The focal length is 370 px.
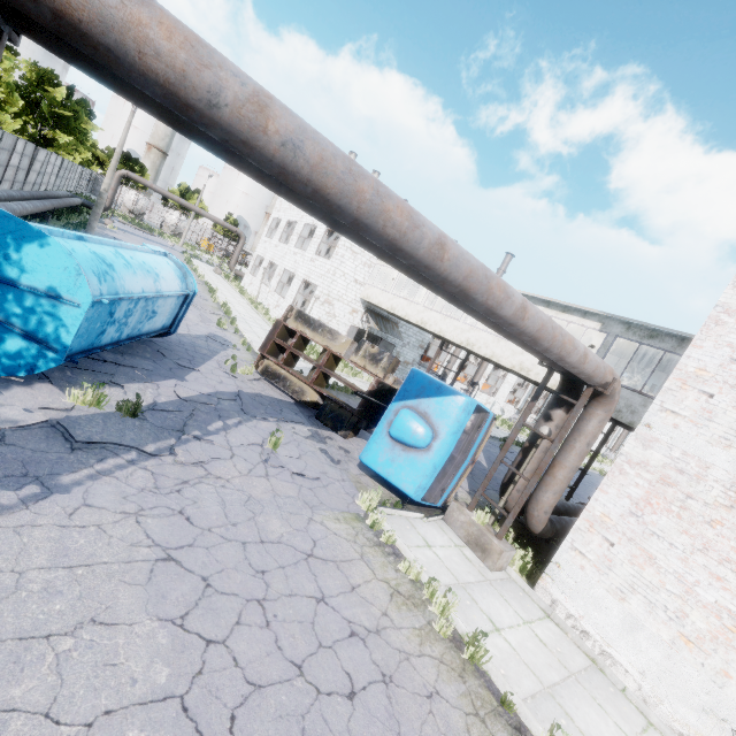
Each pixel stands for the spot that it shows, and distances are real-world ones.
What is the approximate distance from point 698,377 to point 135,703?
9917 millimetres

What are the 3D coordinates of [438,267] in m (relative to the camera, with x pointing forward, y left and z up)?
(4.66, -0.90, 1.28)

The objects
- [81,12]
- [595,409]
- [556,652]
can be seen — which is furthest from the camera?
[595,409]

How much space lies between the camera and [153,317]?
10.1m

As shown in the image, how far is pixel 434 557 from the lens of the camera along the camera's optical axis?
26.0ft

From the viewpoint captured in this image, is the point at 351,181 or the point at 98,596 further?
the point at 98,596

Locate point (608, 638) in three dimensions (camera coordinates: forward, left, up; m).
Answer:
(7.18, -4.70, -5.28)

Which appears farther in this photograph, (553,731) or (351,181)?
(553,731)

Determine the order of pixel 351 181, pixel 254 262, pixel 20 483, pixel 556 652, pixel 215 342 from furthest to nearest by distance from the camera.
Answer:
pixel 254 262 > pixel 215 342 > pixel 556 652 > pixel 20 483 > pixel 351 181

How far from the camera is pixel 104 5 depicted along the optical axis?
8.02ft

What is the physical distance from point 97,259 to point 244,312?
18621 millimetres

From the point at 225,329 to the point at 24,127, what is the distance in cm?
3003

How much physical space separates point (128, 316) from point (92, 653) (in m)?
7.06

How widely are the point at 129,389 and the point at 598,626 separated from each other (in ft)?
36.4

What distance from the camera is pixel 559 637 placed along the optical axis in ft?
24.1

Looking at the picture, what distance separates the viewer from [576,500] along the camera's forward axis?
1964 cm

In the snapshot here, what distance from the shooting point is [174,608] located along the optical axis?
4.27 meters

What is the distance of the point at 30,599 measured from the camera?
145 inches

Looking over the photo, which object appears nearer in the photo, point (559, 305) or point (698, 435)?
point (698, 435)

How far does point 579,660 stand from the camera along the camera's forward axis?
6949 millimetres

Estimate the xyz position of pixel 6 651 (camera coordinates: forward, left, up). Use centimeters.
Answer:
(324, 318, -249)

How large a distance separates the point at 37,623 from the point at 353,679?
3.43m

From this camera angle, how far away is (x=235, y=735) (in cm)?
345
